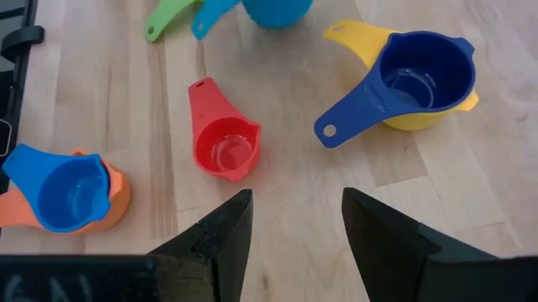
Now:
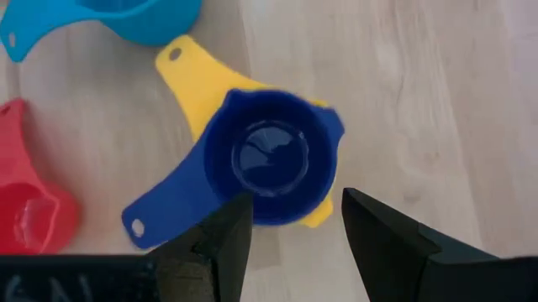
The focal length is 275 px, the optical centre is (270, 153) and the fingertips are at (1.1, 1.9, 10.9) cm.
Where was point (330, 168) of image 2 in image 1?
[471, 73]
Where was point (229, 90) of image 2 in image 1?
[389, 34]
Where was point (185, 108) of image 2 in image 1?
[358, 53]
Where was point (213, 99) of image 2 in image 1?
[376, 44]
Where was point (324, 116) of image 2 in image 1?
[459, 41]
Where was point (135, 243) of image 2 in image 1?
[324, 145]
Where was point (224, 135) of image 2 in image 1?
[386, 66]
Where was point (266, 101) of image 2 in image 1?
[414, 40]
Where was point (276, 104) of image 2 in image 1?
[420, 43]
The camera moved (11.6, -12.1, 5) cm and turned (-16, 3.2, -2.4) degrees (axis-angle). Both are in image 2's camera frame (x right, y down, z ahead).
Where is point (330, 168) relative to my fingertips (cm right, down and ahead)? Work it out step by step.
Same point in image 1: (471, 73)
Lens distortion: small
Corrected for the turn = (471, 73) rotated by (16, -3.2, 2.4) degrees = (476, -5)
Disparity in y = -5 − 168 = -173 px
Pixels from centre = -5 − 153 = -158 px
Depth = (focal length × move down − pixels from centre × move ahead) / disparity = (275 × (-12.1) − (-158) × 5) / (-173) = (-3327.5 − (-790)) / (-173) = -2537.5 / (-173) = 14.7 cm
Right of the camera = (x − centre x) × depth / focal length = (330 − 270) × 14.7 / 275 = 3.2 cm
Down from the camera = (y − centre y) × depth / focal length = (168 − 153) × 14.7 / 275 = 0.8 cm
Offset = (right, down, depth) − fingertips = (3.2, 0.8, 14.7) − (1.1, 1.9, 10.9) = (2.1, -1.1, 3.8) cm
Would closing now pinch that exact spot? no
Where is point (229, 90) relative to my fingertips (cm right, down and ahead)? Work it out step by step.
Same point in image 1: (389, 34)
Lens distortion: small
Corrected for the turn = (389, 34) rotated by (16, -3.2, 2.4) degrees = (398, -62)
Disparity in x = 398 − 229 = 169 px
Pixels from centre = 398 − 270 = 128 px
Depth = (focal length × move right − pixels from centre × move ahead) / disparity = (275 × 11.6 − 128 × 5) / 169 = (3190 − 640) / 169 = 2550 / 169 = 15.1 cm
Right of the camera = (x − centre x) × depth / focal length = (229 − 270) × 15.1 / 275 = -2.3 cm
Down from the camera = (y − centre y) × depth / focal length = (90 − 153) × 15.1 / 275 = -3.5 cm
Offset = (right, down, depth) − fingertips = (-2.3, -3.5, 15.1) − (1.1, 1.9, 10.9) = (-3.4, -5.4, 4.2) cm
Would closing now pinch that exact spot? no
